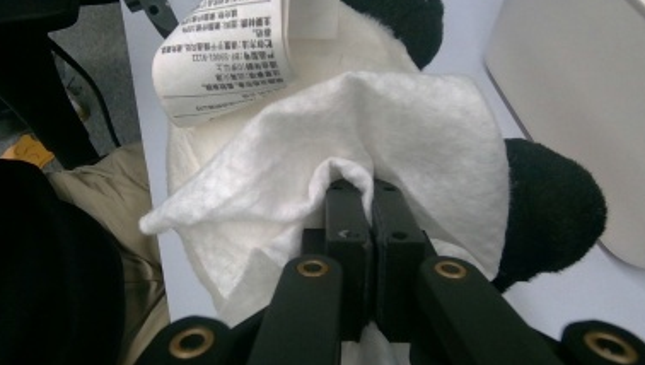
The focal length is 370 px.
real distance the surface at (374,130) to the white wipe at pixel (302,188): 2.7 centimetres
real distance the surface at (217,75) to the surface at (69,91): 139.9 centimetres
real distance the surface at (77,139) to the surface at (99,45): 100.6 centimetres
